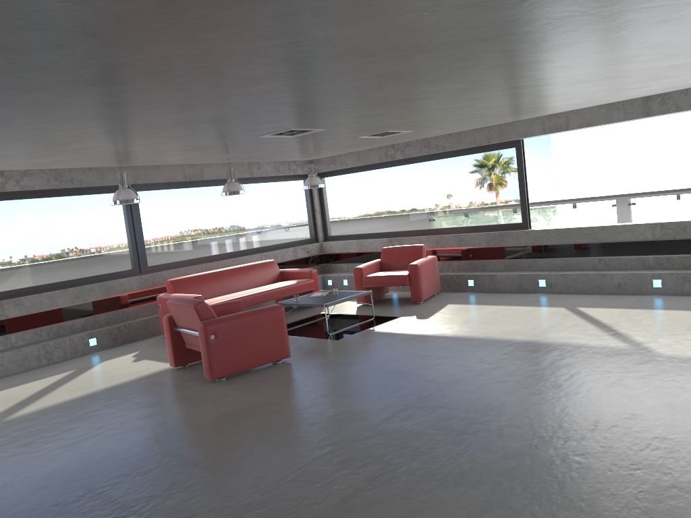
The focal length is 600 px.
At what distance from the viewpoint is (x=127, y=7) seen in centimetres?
241

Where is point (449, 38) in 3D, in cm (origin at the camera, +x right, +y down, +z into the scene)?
(60, -129, 349)

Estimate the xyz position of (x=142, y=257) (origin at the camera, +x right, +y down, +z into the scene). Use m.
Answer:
(-3.36, -0.03, 9.92)

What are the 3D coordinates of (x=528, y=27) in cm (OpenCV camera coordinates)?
(106, -134, 347)

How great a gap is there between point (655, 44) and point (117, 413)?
5585mm

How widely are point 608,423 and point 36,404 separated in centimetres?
563

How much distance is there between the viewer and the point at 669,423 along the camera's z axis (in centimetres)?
412

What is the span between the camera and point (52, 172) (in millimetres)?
8798

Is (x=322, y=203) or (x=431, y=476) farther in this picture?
(x=322, y=203)

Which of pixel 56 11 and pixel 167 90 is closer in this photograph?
pixel 56 11

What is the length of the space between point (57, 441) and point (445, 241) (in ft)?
24.4

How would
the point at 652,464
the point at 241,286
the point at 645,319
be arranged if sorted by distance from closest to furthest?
1. the point at 652,464
2. the point at 645,319
3. the point at 241,286

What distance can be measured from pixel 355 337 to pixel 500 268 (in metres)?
3.62

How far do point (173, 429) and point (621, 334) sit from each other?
15.5 ft

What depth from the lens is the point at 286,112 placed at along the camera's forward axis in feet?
18.1

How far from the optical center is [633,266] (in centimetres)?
884

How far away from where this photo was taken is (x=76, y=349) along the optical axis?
868cm

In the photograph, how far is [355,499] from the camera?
141 inches

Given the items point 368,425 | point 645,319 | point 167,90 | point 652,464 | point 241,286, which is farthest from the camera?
point 241,286

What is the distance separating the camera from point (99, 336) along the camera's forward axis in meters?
8.93

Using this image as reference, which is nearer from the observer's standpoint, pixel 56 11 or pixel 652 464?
pixel 56 11

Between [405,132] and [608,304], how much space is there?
361 cm

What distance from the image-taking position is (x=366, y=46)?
3.47 metres
